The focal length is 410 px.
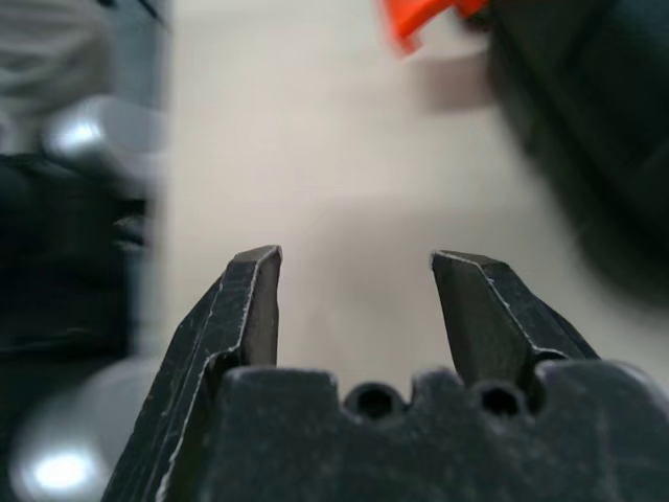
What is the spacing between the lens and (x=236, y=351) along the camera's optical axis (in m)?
0.061

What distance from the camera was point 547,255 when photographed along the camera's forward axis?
12.2cm

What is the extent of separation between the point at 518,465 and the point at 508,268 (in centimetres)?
3.9

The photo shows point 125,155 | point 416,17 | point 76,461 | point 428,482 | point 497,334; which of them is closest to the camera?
point 428,482

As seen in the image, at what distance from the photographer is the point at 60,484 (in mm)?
233

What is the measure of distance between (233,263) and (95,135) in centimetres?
36.2

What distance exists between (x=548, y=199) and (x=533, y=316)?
78 mm

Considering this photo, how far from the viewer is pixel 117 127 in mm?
377

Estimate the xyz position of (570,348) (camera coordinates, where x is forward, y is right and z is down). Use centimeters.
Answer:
(6.3, 3.7, 1.5)

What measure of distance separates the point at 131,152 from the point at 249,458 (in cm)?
37.6

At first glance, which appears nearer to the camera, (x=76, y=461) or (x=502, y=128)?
(x=502, y=128)

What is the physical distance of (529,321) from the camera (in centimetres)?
6.6

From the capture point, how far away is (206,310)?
0.069 metres

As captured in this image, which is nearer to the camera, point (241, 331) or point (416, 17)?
point (241, 331)

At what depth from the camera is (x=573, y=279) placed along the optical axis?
0.118m

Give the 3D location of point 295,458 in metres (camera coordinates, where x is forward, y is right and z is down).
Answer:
(0.050, -0.004, 0.026)

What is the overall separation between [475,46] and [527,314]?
0.134 meters

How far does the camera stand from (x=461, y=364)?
89mm

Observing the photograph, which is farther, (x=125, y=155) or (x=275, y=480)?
(x=125, y=155)

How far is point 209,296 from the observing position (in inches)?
2.82

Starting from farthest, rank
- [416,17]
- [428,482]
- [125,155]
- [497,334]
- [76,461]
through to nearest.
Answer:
[125,155]
[76,461]
[416,17]
[497,334]
[428,482]

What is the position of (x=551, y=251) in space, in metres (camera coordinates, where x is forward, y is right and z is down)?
(0.123, 0.067, 0.001)

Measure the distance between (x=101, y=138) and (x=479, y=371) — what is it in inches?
15.33
